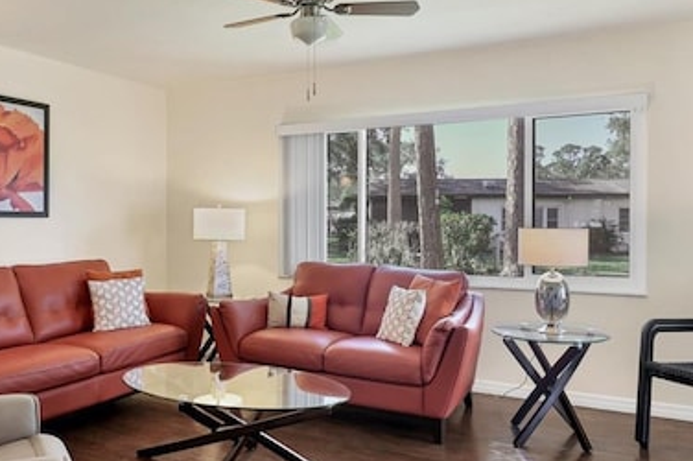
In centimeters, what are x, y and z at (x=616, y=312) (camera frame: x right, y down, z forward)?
(175, 54, 439)

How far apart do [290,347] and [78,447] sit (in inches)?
53.8

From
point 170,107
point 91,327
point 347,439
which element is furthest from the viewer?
point 170,107

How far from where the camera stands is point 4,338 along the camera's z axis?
3717 millimetres

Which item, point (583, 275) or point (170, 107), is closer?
point (583, 275)

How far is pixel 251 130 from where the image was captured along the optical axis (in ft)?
17.9

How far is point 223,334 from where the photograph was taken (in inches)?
166

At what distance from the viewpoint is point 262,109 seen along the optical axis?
542cm

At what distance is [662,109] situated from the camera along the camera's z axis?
4272 mm

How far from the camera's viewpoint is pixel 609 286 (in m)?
4.41

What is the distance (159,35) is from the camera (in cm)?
415

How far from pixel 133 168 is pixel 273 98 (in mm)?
1384

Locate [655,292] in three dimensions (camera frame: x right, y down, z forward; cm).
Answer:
(196, 40, 430)

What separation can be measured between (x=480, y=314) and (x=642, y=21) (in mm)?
2073

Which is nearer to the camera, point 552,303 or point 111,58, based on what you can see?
point 552,303

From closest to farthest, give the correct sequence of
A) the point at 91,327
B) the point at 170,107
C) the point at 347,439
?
the point at 347,439
the point at 91,327
the point at 170,107

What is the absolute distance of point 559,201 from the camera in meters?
4.62

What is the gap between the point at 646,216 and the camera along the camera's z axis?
431 cm

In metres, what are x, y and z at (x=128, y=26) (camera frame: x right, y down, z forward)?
(-1.39, -1.29, 3.93)

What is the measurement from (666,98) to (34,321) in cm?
429

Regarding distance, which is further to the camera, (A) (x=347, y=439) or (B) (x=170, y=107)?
(B) (x=170, y=107)

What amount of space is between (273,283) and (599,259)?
2513 millimetres

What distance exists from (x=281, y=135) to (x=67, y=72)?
1.77m
